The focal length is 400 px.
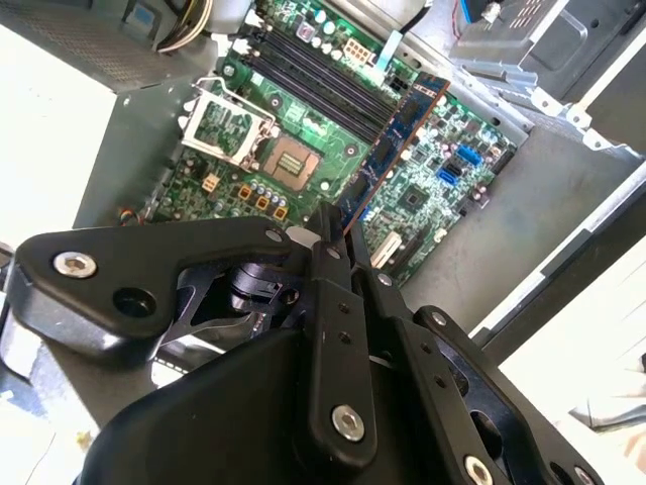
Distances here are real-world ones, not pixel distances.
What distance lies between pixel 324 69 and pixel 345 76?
1.7cm

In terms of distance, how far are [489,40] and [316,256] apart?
203mm

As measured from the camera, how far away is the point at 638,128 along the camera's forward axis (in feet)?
0.73

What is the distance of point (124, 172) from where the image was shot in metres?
0.27

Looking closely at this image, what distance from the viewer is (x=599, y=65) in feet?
1.00

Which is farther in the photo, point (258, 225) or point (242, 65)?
point (242, 65)

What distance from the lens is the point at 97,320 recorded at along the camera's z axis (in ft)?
0.21

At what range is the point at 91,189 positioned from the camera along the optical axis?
0.23 metres

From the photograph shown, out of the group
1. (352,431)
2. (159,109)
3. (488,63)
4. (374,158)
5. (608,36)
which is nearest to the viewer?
(352,431)

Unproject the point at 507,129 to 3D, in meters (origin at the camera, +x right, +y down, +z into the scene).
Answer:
(0.158, -0.095, 0.338)

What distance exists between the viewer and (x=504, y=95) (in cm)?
29.1

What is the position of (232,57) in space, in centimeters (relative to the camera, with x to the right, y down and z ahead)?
(-6.8, -13.9, 29.9)

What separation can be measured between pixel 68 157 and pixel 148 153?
0.284 ft

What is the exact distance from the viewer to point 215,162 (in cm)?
35.3

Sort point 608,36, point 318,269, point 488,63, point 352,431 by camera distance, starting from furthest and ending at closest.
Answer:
point 608,36
point 488,63
point 318,269
point 352,431

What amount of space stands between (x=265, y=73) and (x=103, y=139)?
15.0cm

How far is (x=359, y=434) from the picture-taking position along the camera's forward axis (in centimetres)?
6.2

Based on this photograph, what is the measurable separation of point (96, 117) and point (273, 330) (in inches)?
6.85

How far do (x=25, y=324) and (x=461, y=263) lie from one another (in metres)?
0.32

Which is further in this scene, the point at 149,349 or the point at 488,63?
the point at 488,63

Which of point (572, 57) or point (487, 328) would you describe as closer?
point (487, 328)

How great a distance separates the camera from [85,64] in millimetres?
202

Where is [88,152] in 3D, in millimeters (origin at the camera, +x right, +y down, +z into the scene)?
(-123, -47, 209)
